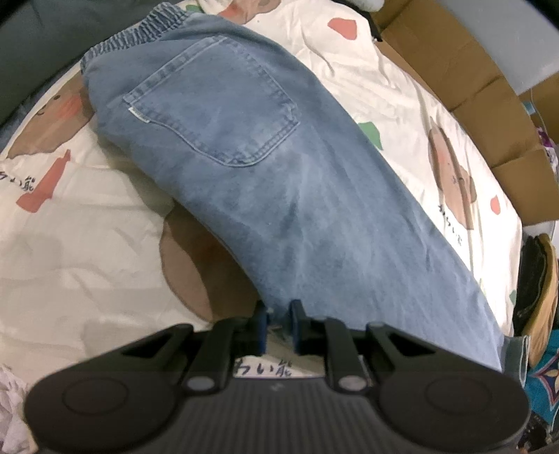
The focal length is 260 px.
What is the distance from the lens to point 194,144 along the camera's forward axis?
0.514 feet

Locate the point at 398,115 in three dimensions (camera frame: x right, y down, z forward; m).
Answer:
(0.203, -0.209, 0.371)

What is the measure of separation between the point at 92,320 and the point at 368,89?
1.581 ft

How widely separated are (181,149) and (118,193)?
0.346 feet

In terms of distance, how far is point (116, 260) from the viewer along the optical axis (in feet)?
0.632

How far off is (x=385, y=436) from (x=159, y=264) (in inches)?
8.32

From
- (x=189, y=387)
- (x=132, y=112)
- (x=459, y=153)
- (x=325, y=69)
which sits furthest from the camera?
(x=459, y=153)

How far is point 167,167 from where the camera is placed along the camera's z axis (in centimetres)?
15.4

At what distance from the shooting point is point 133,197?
0.690 ft

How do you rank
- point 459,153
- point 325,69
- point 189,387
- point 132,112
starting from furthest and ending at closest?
1. point 459,153
2. point 325,69
3. point 132,112
4. point 189,387

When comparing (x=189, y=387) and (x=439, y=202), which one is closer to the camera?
(x=189, y=387)

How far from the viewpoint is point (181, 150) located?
154 mm

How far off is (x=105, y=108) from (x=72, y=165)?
97mm

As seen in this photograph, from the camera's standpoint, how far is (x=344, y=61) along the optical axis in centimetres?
34.8

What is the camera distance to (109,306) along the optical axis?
18.1cm

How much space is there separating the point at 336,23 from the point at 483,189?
1.581 feet

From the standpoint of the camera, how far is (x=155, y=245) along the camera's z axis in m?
0.207

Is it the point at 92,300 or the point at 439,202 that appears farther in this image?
the point at 439,202

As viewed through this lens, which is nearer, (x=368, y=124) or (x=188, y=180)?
(x=188, y=180)

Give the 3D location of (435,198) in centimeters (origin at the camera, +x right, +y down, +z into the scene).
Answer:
(25.7, -6.3, 36.2)

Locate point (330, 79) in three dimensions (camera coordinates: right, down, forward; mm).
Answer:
(76, -235, 324)

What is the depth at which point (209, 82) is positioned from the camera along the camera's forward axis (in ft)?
0.555

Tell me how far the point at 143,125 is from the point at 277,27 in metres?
0.324
